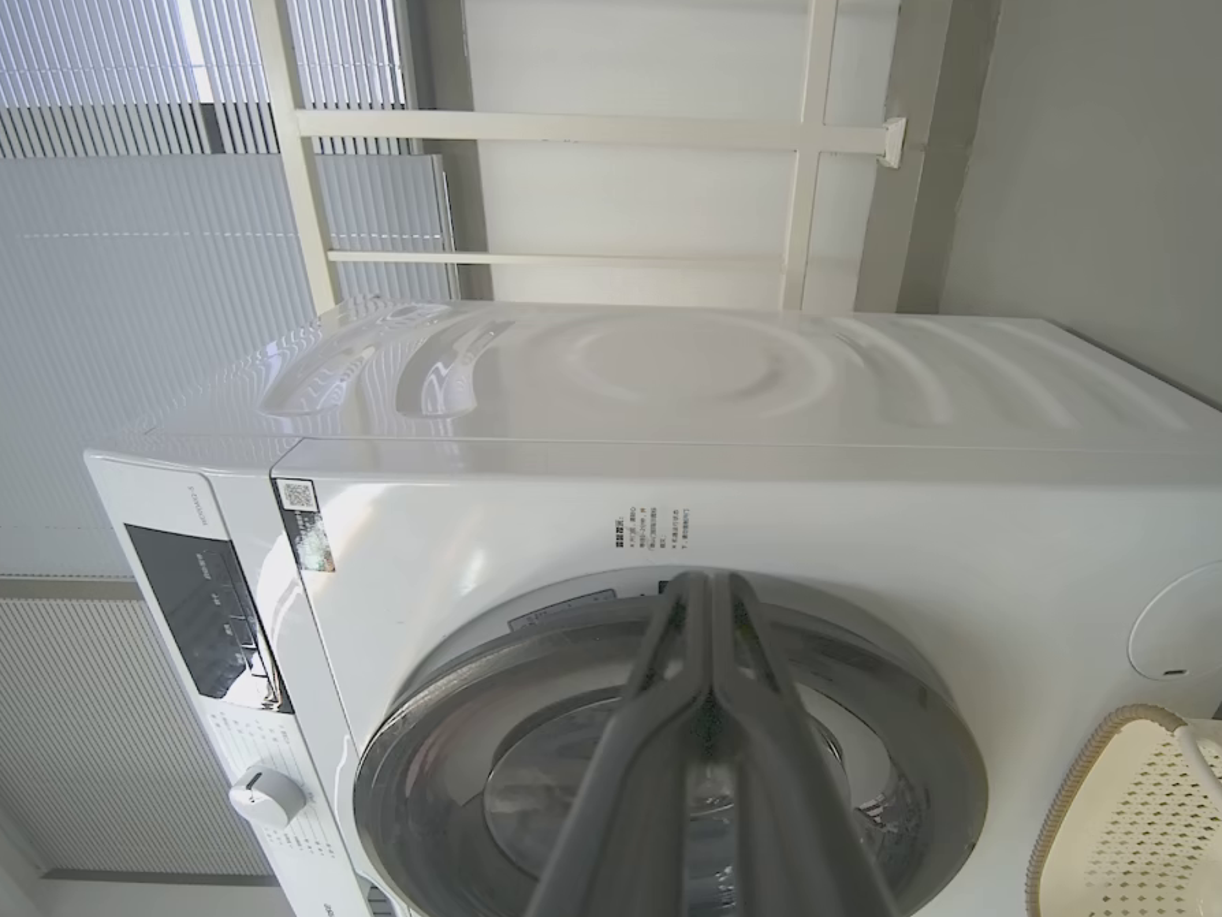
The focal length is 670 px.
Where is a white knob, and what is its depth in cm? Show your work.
Location: (268, 797)
Opposite edges: (242, 773), (291, 819)
Size in the image = √((291 - 242)² + (819 - 773)²) = 67 px
Physical size ≈ 5.2 cm
Depth = focal length × physical size / size in the image = 670 × 5.2 / 67 = 52.0 cm
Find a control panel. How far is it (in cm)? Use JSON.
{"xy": [205, 611], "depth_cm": 43.6}
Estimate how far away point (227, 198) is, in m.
1.079
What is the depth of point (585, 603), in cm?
38.5
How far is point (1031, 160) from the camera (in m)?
0.752
